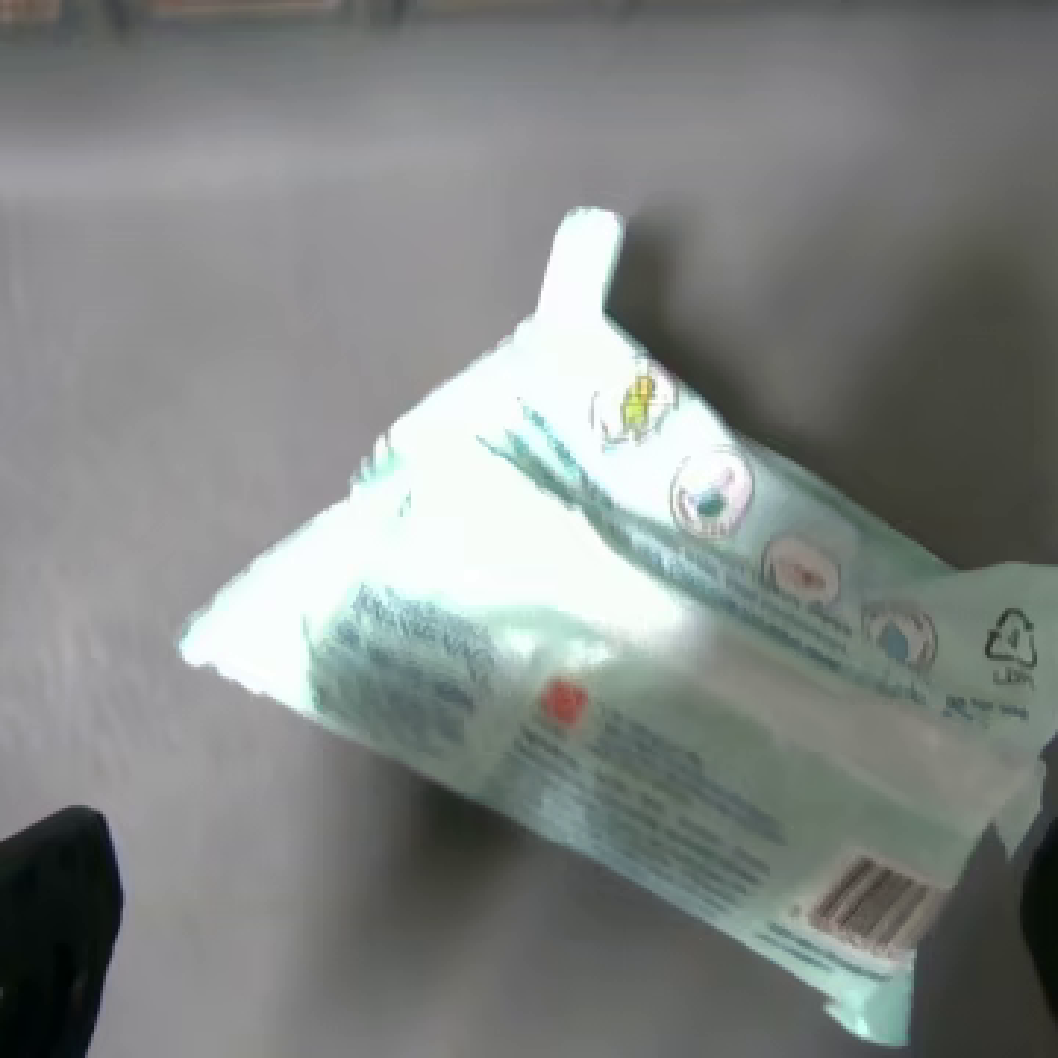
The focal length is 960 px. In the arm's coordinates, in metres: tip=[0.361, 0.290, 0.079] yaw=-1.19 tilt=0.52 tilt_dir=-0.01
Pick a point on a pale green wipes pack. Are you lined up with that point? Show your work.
Pale green wipes pack: pixel (595, 615)
Spot straight below the gripper: (506, 790)
Gap right in the picture: about 0.010 m
Gap up in the picture: about 0.023 m
Picture right, in the arm's axes = (cos(yaw), sin(yaw)) = (cos(-1.19), sin(-1.19)) = (0.372, -0.928)
Picture up, in the arm's axes = (-sin(yaw), cos(yaw)) = (0.928, 0.372)
Move = gap right * picture right + gap up * picture up = 0.010 * (0.372, -0.928) + 0.023 * (0.928, 0.372) = (0.025, -0.001) m
Target = tip + move = (0.361, 0.290) + (0.025, -0.001) = (0.386, 0.289) m
Distance to move = sqrt(0.025^2 + (-0.001)^2) = 0.025 m
Lined up (within 0.02 m)? 0.025 >= 0.02, so no
